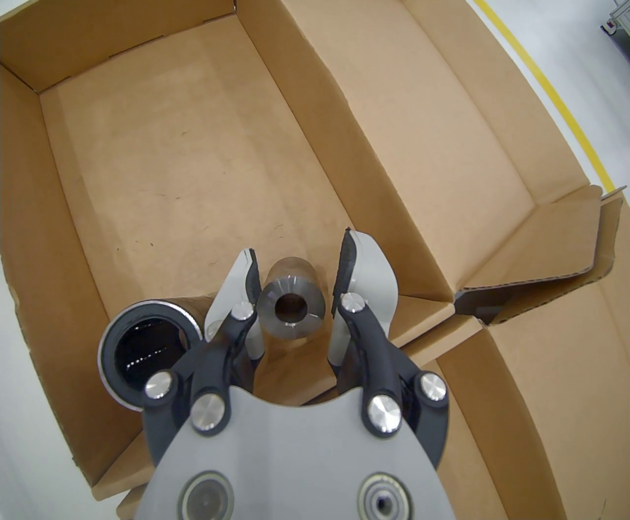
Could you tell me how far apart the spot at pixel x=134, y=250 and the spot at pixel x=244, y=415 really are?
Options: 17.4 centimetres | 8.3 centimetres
17.4 centimetres
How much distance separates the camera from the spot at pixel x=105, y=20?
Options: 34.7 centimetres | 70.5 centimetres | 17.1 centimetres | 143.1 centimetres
17.1 centimetres
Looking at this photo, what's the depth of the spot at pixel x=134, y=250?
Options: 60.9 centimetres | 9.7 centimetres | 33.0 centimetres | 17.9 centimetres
17.9 centimetres
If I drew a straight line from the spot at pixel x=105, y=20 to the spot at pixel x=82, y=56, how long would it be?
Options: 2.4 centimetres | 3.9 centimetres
3.9 centimetres
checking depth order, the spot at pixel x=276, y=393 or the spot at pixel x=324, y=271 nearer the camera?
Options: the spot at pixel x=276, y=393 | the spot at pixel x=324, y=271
the spot at pixel x=276, y=393
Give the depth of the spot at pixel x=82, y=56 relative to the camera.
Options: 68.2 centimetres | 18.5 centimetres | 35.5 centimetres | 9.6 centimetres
18.5 centimetres
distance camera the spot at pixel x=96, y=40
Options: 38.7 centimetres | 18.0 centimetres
18.0 centimetres
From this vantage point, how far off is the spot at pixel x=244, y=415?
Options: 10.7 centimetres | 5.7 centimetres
5.7 centimetres
